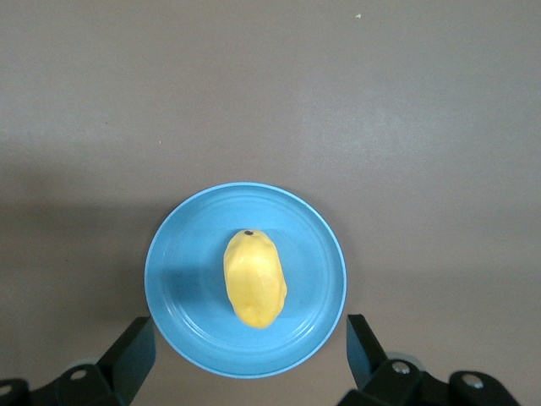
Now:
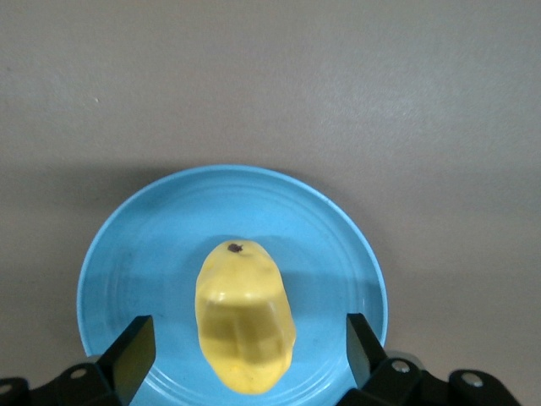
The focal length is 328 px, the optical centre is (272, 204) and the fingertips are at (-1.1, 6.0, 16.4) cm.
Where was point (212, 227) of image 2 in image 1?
[233, 224]
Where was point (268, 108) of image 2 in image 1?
[269, 147]
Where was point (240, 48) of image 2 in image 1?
[251, 109]
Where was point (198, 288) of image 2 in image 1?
[225, 257]
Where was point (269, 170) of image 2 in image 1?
[269, 185]
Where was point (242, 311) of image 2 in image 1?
[253, 268]
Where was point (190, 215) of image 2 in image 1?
[218, 216]
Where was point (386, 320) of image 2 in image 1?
[345, 284]
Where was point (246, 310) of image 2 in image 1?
[256, 268]
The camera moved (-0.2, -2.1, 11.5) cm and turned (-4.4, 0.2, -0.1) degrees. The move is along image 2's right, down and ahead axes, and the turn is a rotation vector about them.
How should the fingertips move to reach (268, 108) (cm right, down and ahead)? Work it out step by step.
Same point in image 1: (269, 147)
Lens distortion: small
Without the rotation = (269, 147) rotated by (4.4, -0.2, 0.1) degrees = (268, 121)
Shift in y = 121 - 108 = 13 px
Pixels from centre = 121 - 204 = -83 px
Depth = (focal length × move down - pixels from centre × move ahead) / shift = (328 × (-2.1) - (-83) × 11.5) / 13 = (-688.8 - (-954.5)) / 13 = 265.7 / 13 = 20.4 cm
Right of the camera = (x - centre x) × depth / focal length = (268 - 272) × 20.4 / 328 = -0.2 cm
Down from the camera = (y - centre y) × depth / focal length = (108 - 204) × 20.4 / 328 = -6.0 cm
Offset = (right, down, depth) - fingertips = (-0.2, -6.0, 20.4) - (-1.1, 6.0, 16.4) = (0.9, -12.0, 4.0) cm
Is that point where the fingertips would close? no
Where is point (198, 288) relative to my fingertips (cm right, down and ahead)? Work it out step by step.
Same point in image 1: (225, 257)
Lens distortion: small
Without the rotation = (225, 257) rotated by (4.4, -0.2, 0.1) degrees = (224, 231)
Shift in y = 231 - 288 = -57 px
Pixels from centre = 231 - 204 = 27 px
Depth = (focal length × move down - pixels from centre × move ahead) / shift = (328 × (-2.1) - 27 × 11.5) / (-57) = (-688.8 - 310.5) / (-57) = -999.3 / (-57) = 17.5 cm
Right of the camera = (x - centre x) × depth / focal length = (198 - 272) × 17.5 / 328 = -3.9 cm
Down from the camera = (y - centre y) × depth / focal length = (288 - 204) × 17.5 / 328 = 4.5 cm
Offset = (right, down, depth) - fingertips = (-3.9, 4.5, 17.5) - (-1.1, 6.0, 16.4) = (-2.8, -1.5, 1.1) cm
Is that point where the fingertips would close? maybe
